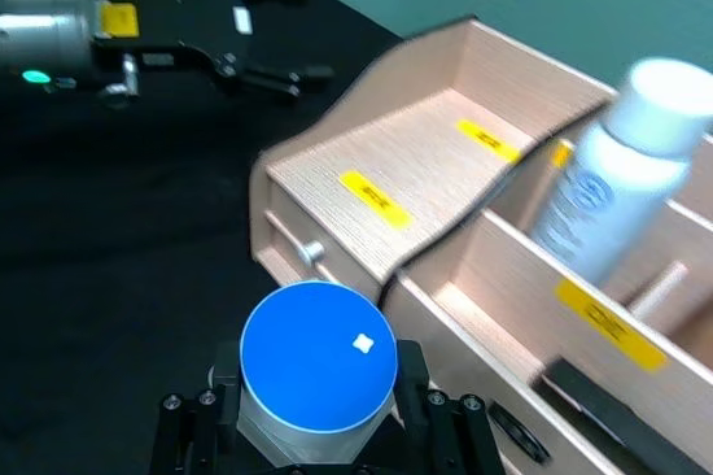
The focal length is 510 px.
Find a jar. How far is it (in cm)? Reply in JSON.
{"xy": [318, 367], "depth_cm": 15.5}
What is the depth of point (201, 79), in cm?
53.3
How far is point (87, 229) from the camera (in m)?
0.377
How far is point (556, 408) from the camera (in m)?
0.239
